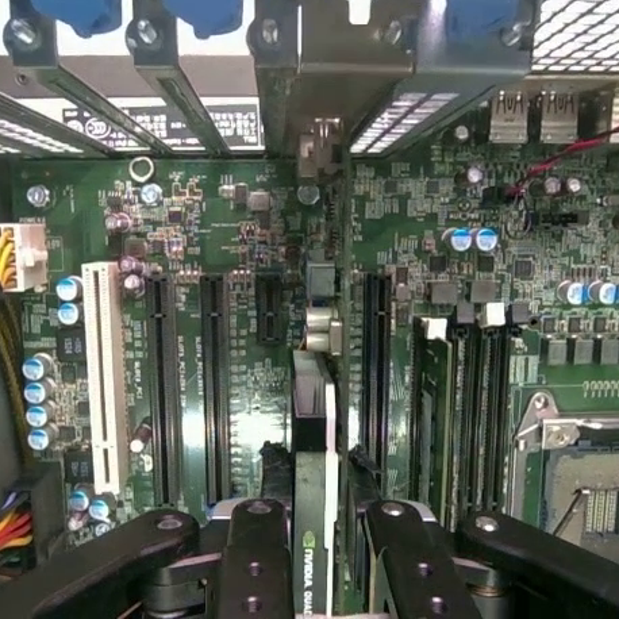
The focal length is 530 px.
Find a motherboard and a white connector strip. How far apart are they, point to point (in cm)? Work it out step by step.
Motherboard: pixel (518, 342), depth ≈ 20.8 cm
White connector strip: pixel (104, 325), depth ≈ 19.2 cm
Offset across the image ≈ 15.7 cm
Depth offset = 20.8 − 19.2 = 1.6 cm
Straight-line distance = √(offset across the image² + depth offset²) = √(15.7² + 1.6²) = 15.8 cm
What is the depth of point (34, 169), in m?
0.195
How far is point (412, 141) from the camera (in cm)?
16.5
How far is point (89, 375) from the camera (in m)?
0.194
